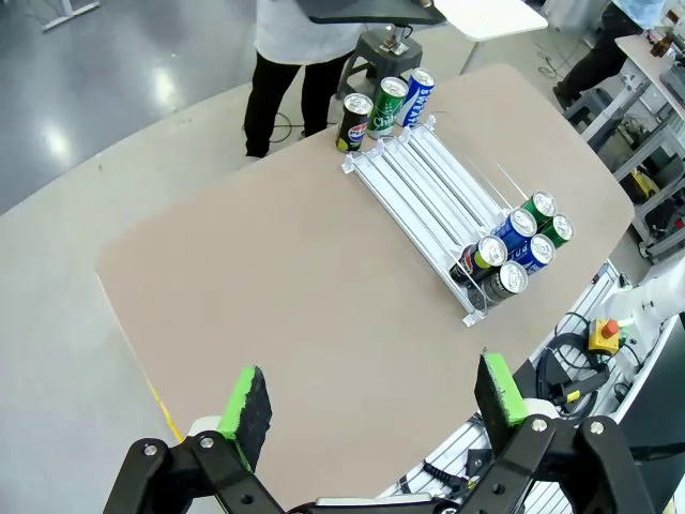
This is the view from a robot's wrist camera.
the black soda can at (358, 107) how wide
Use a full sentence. Side to side, the width of the black soda can at (358, 107) is about 4.7 cm.
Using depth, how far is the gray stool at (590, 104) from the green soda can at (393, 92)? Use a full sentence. The direct distance between the gray stool at (590, 104) and the green soda can at (393, 92) works out to 204.1 cm.
